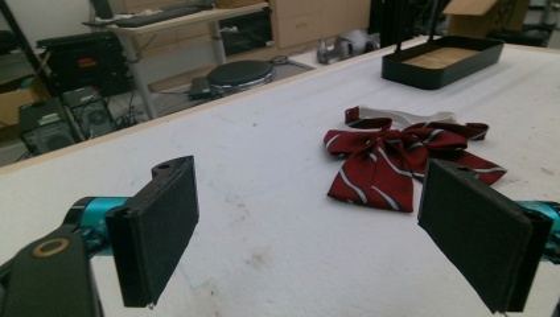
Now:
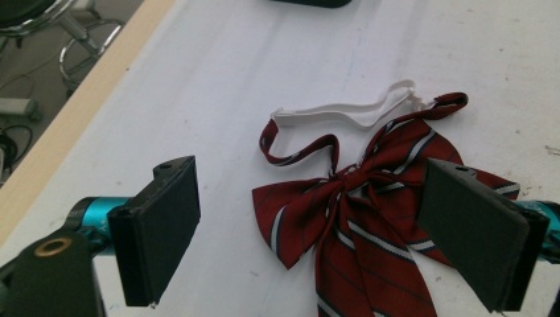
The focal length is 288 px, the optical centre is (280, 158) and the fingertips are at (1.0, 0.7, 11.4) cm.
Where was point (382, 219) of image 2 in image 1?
[401, 157]
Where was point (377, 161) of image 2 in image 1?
[411, 130]
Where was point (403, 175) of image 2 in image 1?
[425, 142]
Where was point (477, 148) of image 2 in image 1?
[488, 156]
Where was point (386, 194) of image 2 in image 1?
[410, 150]
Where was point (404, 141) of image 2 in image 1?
[433, 128]
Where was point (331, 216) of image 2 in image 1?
[369, 144]
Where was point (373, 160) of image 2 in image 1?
[409, 130]
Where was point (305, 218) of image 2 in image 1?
[353, 141]
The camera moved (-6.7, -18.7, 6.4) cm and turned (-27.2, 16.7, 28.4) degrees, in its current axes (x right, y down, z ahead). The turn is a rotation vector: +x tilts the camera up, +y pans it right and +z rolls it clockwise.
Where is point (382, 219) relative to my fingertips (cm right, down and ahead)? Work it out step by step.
Match in image 1: (401, 157)
Lens distortion: small
With the camera's turn undone = (401, 157) rotated by (27.2, -16.7, -28.4) degrees = (272, -26)
Shift in y = -26 − 219 = -245 px
Pixels from centre = -26 − 158 = -184 px
Depth = (focal length × move down − pixels from centre × move ahead) ÷ shift = (288 × (-18.7) − (-184) × 6.4) ÷ (-245) = (-5385.6 − (-1177.6)) ÷ (-245) = -4208 ÷ (-245) = 17.2 cm
Right of the camera = (x − centre x) × depth ÷ focal length = (382 − 280) × 17.2 ÷ 288 = 6.1 cm
Down from the camera = (y − centre y) × depth ÷ focal length = (219 − 158) × 17.2 ÷ 288 = 3.6 cm
From the fingertips = (right, down, depth) − fingertips = (6.1, 3.6, 17.2) − (1.0, 0.7, 11.4) = (5.1, 2.9, 5.8) cm
If I closed now, would that point be between the fingertips? no
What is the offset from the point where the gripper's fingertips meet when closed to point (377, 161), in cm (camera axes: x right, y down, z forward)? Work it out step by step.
Match in image 1: (411, 130)
Lens distortion: small
With the camera's turn undone = (411, 130) rotated by (27.2, -16.7, -28.4) degrees = (269, -64)
Shift in y = -64 − 161 = -225 px
Pixels from centre = -64 − 158 = -222 px
Depth = (focal length × move down − pixels from centre × move ahead) ÷ shift = (288 × (-18.7) − (-222) × 6.4) ÷ (-225) = (-5385.6 − (-1420.8)) ÷ (-225) = -3964.8 ÷ (-225) = 17.6 cm
Right of the camera = (x − centre x) × depth ÷ focal length = (377 − 280) × 17.6 ÷ 288 = 5.9 cm
Down from the camera = (y − centre y) × depth ÷ focal length = (161 − 158) × 17.6 ÷ 288 = 0.2 cm
From the fingertips = (right, down, depth) − fingertips = (5.9, 0.2, 17.6) − (1.0, 0.7, 11.4) = (4.9, -0.5, 6.2) cm
If I closed now, would that point be between the fingertips? no
